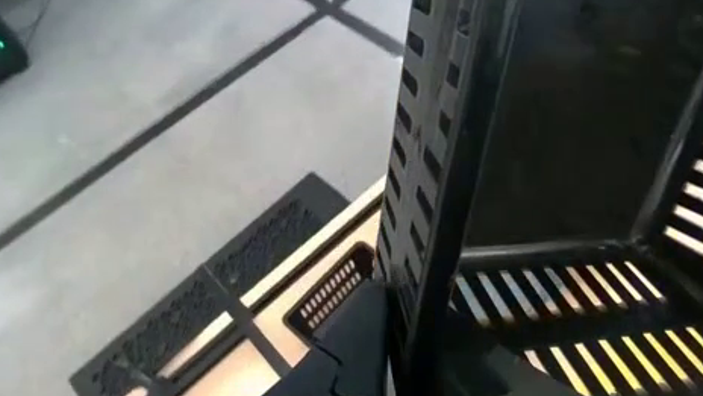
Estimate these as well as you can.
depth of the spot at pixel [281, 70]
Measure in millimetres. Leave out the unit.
2131

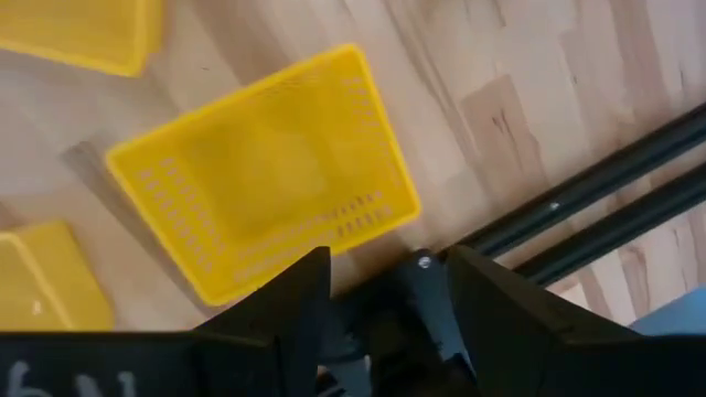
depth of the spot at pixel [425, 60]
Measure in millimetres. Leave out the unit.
257

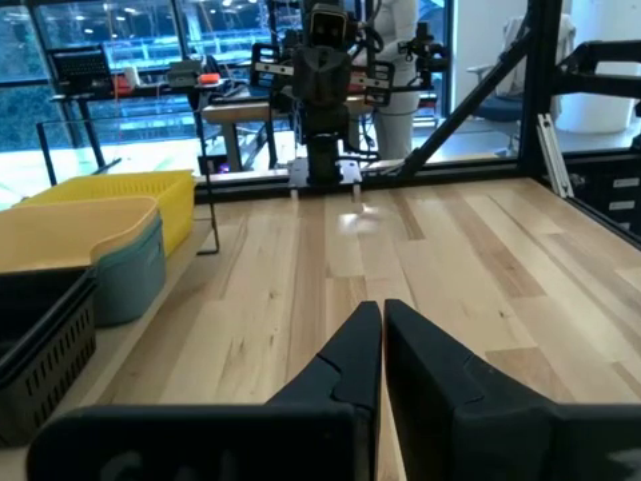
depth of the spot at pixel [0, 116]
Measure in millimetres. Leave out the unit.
4215

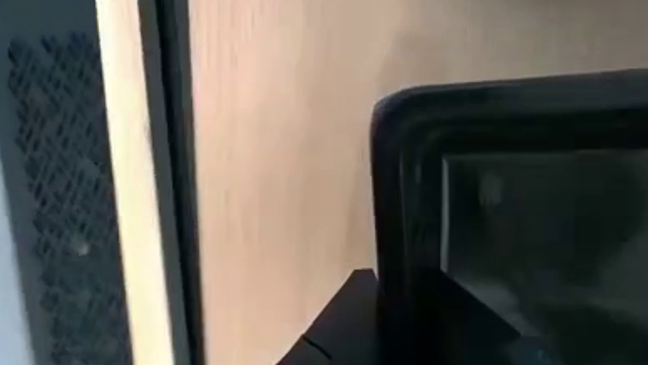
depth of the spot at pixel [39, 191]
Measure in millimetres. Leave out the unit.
525

